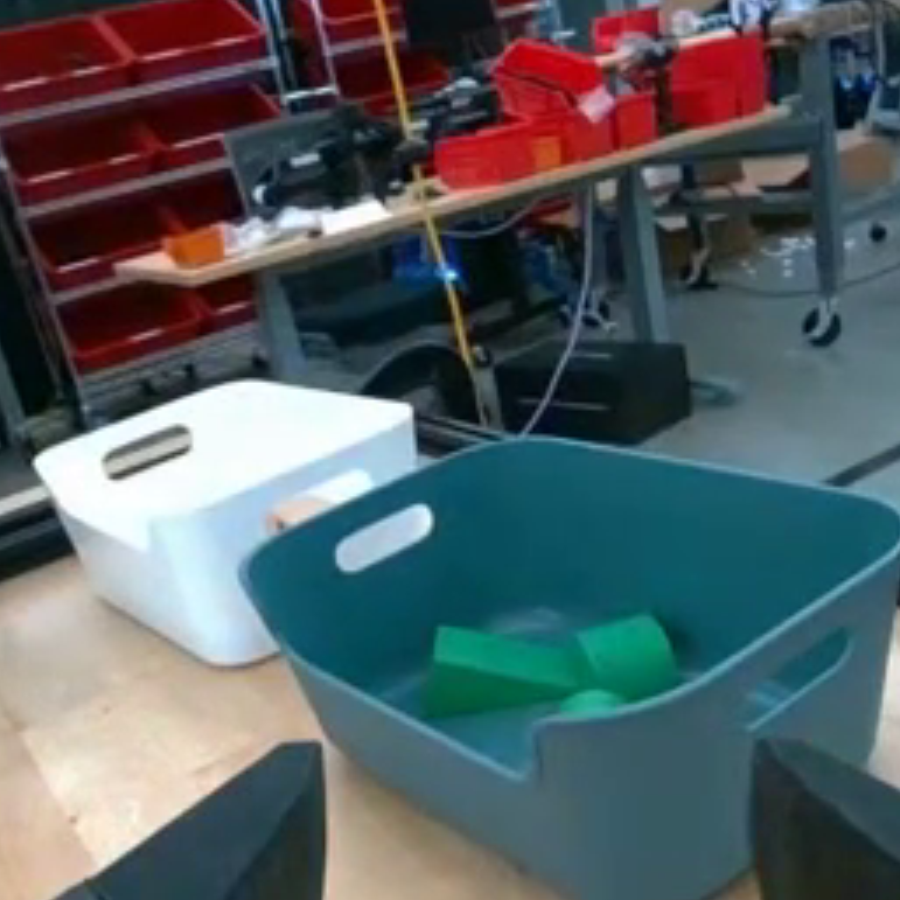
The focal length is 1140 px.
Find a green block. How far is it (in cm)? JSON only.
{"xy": [495, 670], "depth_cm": 41.8}
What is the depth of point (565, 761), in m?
0.28
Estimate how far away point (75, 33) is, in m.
3.62
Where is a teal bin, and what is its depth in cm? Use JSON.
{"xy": [534, 537], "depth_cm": 46.1}
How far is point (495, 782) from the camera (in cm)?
31.1
